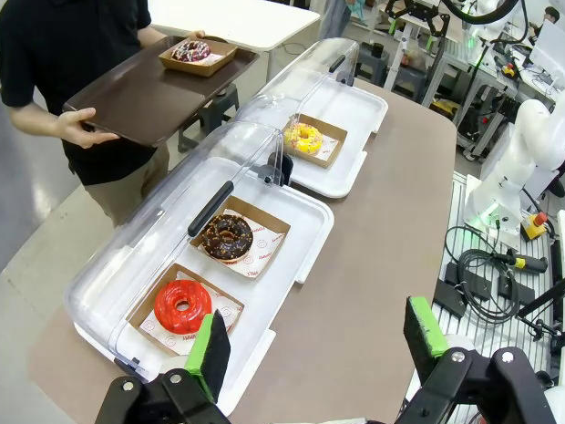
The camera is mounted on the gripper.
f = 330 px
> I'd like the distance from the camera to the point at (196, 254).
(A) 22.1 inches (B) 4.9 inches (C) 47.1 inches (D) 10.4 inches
(A)
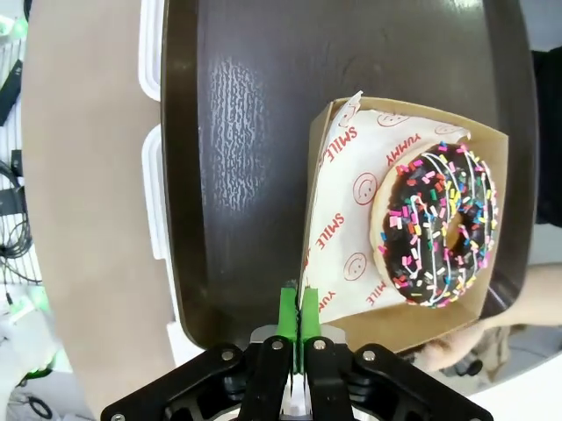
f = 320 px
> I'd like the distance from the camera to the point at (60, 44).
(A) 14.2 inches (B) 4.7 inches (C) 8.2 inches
(A)
